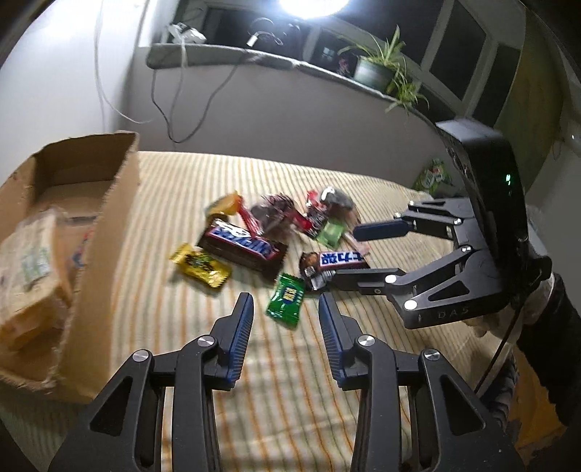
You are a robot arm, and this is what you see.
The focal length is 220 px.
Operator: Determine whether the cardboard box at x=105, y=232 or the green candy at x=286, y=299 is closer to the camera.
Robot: The cardboard box is closer.
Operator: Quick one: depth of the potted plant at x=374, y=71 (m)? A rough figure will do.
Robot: Looks like 0.56 m.
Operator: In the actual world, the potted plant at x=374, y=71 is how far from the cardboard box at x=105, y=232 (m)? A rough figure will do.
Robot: approx 0.85 m
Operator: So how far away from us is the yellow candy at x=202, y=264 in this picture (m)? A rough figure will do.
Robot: I'd say 0.17 m.
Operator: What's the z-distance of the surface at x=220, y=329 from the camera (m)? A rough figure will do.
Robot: Estimated at 0.09 m.
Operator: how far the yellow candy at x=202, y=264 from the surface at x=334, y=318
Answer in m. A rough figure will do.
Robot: ~0.12 m
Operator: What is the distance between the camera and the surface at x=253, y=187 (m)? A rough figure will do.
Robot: Looks like 0.28 m.
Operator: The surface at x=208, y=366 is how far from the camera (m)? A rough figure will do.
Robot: 0.07 m from the camera.
